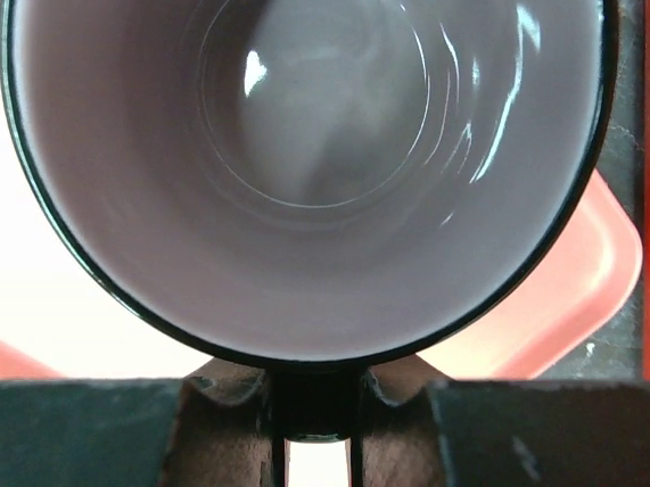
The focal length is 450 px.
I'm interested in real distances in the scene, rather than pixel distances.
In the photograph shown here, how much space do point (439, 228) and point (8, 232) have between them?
153 mm

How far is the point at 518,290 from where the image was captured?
0.668 feet

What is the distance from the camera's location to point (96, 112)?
84 millimetres

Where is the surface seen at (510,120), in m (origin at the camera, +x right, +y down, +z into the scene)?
(0.040, -0.027, 0.097)

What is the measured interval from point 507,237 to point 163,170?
7.8 cm

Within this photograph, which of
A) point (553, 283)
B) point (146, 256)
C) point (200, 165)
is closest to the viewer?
point (146, 256)

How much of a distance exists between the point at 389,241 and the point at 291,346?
1.69 inches

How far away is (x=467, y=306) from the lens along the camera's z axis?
0.265 ft

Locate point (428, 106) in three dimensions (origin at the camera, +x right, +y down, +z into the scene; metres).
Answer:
(0.032, -0.043, 0.139)

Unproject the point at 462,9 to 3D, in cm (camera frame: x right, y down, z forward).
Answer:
(3.3, -5.6, 10.6)

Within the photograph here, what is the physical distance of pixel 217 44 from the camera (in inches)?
5.14

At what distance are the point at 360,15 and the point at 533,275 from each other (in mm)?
136

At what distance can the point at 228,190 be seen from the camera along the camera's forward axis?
0.133 metres

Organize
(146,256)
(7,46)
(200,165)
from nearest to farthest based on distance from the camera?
1. (7,46)
2. (146,256)
3. (200,165)

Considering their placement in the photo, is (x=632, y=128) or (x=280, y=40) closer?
(x=280, y=40)

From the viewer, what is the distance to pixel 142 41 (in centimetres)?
9.7

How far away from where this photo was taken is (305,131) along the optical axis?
0.474ft

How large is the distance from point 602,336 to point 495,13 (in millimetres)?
194

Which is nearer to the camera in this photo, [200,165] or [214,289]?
[214,289]

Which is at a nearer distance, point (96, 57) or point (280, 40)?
point (96, 57)

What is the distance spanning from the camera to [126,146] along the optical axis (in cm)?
9.3

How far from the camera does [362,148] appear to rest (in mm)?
147

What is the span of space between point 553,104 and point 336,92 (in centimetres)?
7.4
